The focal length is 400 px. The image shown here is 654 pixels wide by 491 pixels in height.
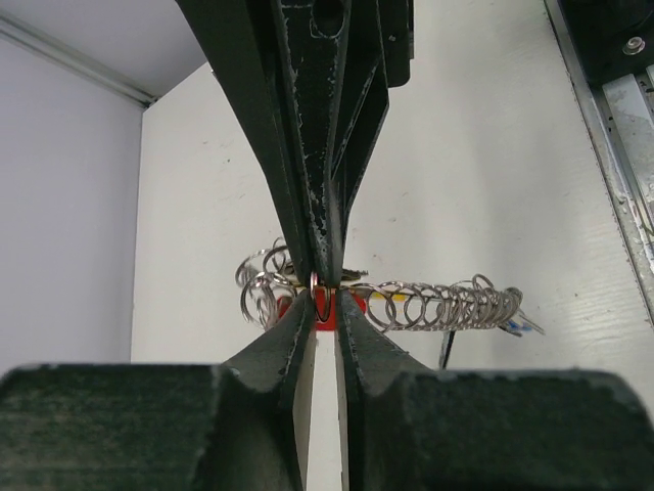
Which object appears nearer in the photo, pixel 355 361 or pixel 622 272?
pixel 355 361

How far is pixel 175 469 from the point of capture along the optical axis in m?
0.031

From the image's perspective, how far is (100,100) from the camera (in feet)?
2.565

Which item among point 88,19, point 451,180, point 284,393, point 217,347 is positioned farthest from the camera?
point 88,19

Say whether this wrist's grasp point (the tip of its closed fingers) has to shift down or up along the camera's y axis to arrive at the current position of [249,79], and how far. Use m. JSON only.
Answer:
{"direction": "up", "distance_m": 0.063}

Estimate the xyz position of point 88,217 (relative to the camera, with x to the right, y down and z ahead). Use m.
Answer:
(-0.425, -0.057, 0.706)

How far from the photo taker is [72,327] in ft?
2.103

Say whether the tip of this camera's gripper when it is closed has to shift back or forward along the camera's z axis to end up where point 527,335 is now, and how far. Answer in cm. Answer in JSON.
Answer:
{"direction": "forward", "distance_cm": 18.0}

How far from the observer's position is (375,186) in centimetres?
44.7

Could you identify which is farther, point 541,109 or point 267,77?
point 541,109

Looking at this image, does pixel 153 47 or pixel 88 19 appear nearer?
pixel 88 19

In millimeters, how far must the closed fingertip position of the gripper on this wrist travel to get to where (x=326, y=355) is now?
310

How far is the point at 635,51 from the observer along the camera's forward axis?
316mm

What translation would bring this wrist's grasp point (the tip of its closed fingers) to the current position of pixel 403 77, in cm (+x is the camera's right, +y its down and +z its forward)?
(2.9, -8.4, 0.3)

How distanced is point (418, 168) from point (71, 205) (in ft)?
1.978

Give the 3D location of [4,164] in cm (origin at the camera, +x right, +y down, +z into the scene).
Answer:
(-50.8, -13.4, 62.3)

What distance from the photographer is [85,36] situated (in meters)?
0.707

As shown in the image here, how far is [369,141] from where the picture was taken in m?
0.149

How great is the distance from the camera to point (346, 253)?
0.452 m

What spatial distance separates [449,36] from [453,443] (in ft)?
1.576

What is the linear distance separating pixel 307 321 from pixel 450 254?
0.295 m

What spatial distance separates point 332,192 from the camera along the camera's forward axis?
12.5cm

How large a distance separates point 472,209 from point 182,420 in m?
0.378

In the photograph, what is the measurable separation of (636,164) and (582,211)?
0.165 feet

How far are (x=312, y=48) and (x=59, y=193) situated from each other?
2.415ft

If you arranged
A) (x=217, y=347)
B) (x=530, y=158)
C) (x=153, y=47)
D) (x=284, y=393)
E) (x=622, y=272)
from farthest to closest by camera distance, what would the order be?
(x=153, y=47) > (x=217, y=347) > (x=530, y=158) > (x=622, y=272) > (x=284, y=393)

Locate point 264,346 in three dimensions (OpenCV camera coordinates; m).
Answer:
(-0.014, 0.022, 0.092)
